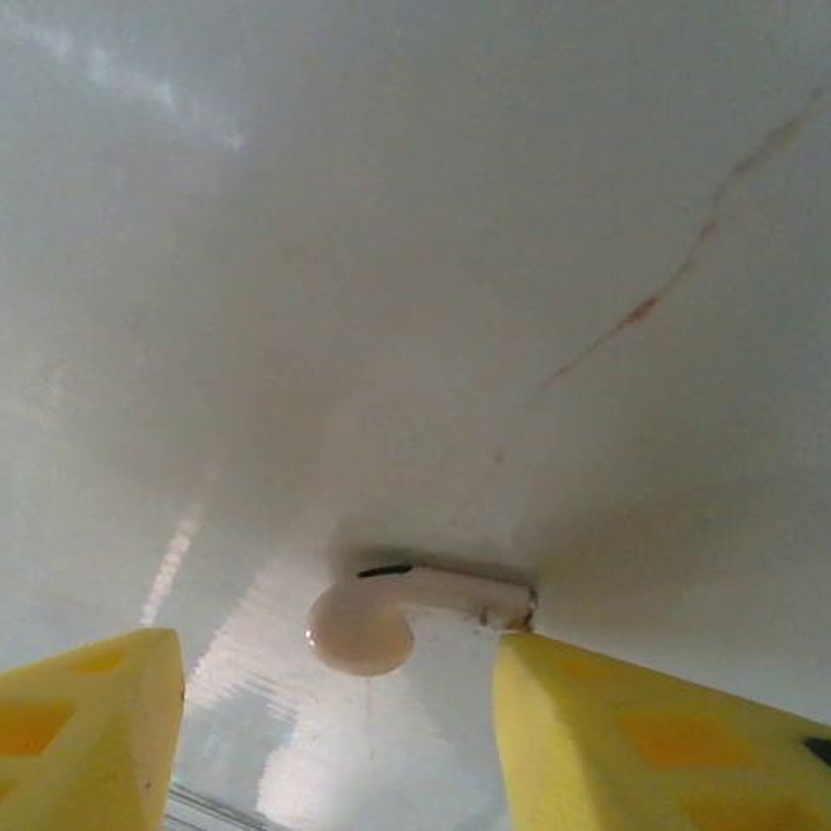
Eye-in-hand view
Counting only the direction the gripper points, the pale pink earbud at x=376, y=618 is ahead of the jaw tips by 0.006 m.
